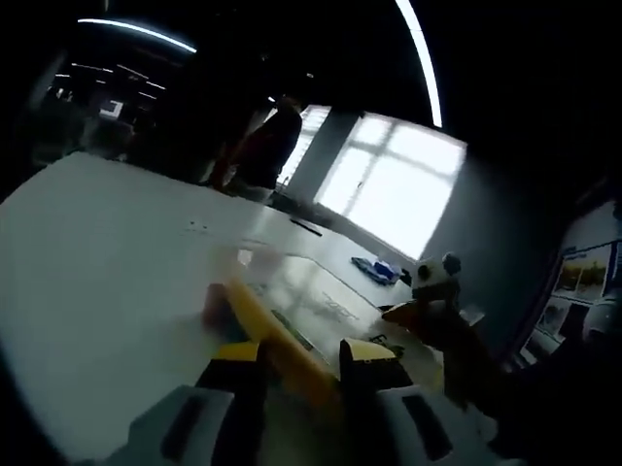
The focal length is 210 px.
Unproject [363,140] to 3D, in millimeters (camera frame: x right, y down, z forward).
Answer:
(850, -1593, 2736)

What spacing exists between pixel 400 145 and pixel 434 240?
1388 mm

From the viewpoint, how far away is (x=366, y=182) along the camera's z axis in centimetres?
266.3

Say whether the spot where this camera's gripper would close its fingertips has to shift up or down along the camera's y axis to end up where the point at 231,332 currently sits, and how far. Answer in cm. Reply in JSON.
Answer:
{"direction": "down", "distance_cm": 5.0}

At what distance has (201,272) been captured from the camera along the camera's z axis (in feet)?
0.934

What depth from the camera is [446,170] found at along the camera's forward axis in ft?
6.593

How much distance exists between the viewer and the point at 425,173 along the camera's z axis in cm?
218.4

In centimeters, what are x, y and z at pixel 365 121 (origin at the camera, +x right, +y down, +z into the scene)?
(92.1, -196.1, 273.5)

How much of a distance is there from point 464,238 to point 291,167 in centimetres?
296.5

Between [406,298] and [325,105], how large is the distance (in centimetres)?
374.2

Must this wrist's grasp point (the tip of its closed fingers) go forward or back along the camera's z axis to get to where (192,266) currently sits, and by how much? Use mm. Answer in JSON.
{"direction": "forward", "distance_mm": 159}

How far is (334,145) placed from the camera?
9.822ft

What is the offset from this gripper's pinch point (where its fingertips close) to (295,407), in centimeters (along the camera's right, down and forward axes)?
(-0.9, 10.4, 2.7)

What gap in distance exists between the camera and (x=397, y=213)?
2.378 m

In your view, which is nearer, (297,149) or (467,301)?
(467,301)

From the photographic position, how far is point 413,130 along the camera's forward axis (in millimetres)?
2284

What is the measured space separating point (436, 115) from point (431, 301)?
2386mm

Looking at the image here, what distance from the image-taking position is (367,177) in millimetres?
2665

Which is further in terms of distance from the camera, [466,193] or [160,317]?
[466,193]

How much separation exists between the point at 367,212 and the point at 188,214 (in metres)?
2.450

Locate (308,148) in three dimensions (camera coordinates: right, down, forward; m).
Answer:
(0.014, -1.707, 3.314)

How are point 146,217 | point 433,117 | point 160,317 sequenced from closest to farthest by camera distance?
point 160,317
point 146,217
point 433,117

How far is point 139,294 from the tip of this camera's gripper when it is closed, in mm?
192

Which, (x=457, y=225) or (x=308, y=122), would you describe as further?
(x=308, y=122)

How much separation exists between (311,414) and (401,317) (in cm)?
20.9

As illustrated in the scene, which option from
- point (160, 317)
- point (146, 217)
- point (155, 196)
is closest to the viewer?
point (160, 317)

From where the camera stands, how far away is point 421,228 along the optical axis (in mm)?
2183
